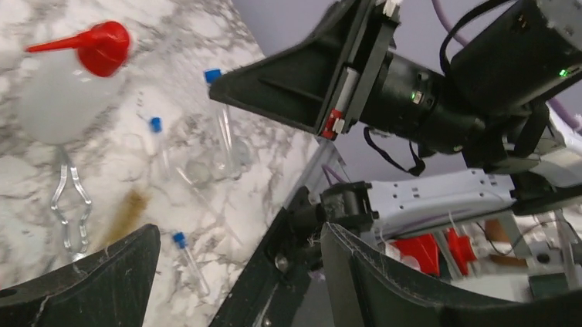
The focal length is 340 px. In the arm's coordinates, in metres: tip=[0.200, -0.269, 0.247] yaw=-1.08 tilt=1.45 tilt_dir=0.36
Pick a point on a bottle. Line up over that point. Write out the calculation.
Bottle: at (73, 86)
Going straight down, the gripper lands at: (53, 304)
Error right in the picture ≈ -0.058 m, after correcting for the viewing angle (in raw pixels, the point is right of the landing spot)
Error up in the picture ≈ 0.143 m
Picture right, in the arm's axes = (cos(yaw), sin(yaw)) = (cos(-1.08), sin(-1.08)) = (0.471, -0.882)
Picture up, in the arm's axes = (-sin(yaw), cos(yaw)) = (0.882, 0.471)
Move = error right × picture right + error up × picture up = -0.058 × (0.471, -0.882) + 0.143 × (0.882, 0.471) = (0.099, 0.119) m
Target = tip + move = (0.200, -0.269) + (0.099, 0.119) = (0.299, -0.150) m
Length of the move = √(0.099² + 0.119²) = 0.155 m
Lined up before moving (within 0.02 m)? 0.155 ≥ 0.02, so no
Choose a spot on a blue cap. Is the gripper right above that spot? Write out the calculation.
Blue cap: at (155, 121)
Going straight down, the gripper lands at: (53, 304)
Error right in the picture ≈ 0.055 m
Error up in the picture ≈ 0.232 m
Picture right, in the arm's axes = (cos(yaw), sin(yaw)) = (cos(-1.08), sin(-1.08)) = (0.471, -0.882)
Picture up, in the arm's axes = (-sin(yaw), cos(yaw)) = (0.882, 0.471)
Move = error right × picture right + error up × picture up = 0.055 × (0.471, -0.882) + 0.232 × (0.882, 0.471) = (0.231, 0.061) m
Target = tip + move = (0.200, -0.269) + (0.231, 0.061) = (0.431, -0.208) m
Length of the move = √(0.231² + 0.061²) = 0.239 m
Lined up (within 0.02 m)? 0.239 ≥ 0.02, so no
